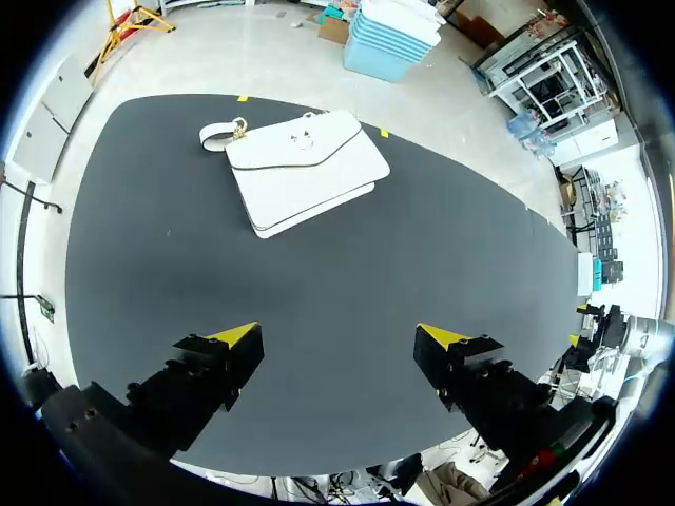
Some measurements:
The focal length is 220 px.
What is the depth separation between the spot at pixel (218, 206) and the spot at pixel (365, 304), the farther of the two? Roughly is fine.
49 mm

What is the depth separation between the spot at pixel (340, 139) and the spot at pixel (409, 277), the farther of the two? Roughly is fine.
83 mm

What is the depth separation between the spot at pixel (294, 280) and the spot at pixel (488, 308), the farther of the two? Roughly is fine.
118 mm

